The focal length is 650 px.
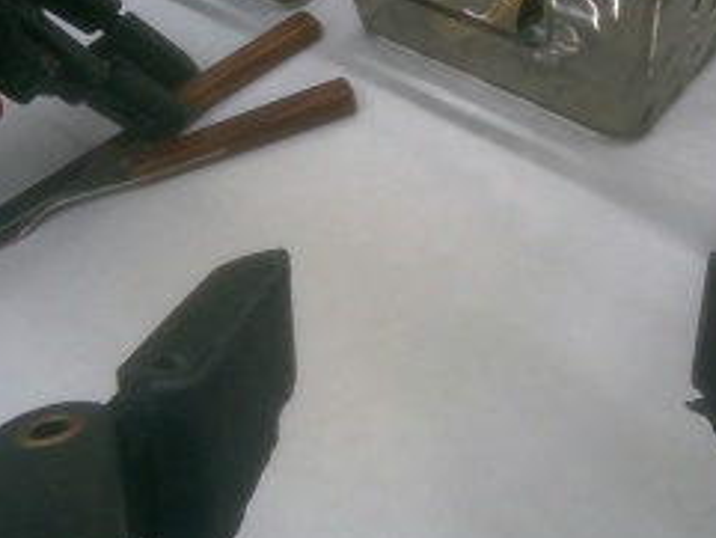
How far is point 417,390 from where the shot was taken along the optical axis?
19.7cm

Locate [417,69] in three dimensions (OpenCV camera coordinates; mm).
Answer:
(26, -87, 279)

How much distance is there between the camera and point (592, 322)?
0.193 m

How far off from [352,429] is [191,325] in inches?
4.95

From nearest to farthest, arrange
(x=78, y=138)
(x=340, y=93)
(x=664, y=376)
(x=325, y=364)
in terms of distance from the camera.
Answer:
(x=664, y=376), (x=325, y=364), (x=340, y=93), (x=78, y=138)

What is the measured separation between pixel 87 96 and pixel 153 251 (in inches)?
2.51

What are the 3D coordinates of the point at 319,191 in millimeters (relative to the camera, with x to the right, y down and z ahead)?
(-14, -30, 254)

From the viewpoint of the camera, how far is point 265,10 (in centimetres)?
33.6

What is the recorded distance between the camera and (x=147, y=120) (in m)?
0.274

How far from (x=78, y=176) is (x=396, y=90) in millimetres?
141

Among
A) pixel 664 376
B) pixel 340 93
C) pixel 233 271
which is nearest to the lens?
pixel 233 271

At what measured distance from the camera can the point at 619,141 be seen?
0.227 m

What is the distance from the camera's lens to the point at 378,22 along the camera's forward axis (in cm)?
28.8

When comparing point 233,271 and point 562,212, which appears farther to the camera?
point 562,212

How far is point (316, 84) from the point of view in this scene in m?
0.275

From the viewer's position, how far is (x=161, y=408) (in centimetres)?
6.8

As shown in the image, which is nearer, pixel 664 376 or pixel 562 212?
pixel 664 376

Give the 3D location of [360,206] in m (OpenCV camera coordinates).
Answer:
(0.002, -0.024, 0.245)

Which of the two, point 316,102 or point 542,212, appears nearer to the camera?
point 542,212

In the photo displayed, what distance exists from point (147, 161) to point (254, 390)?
0.218 m

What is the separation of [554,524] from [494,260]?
86 mm

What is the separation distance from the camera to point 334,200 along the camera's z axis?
9.83 inches

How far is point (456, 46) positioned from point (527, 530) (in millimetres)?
183
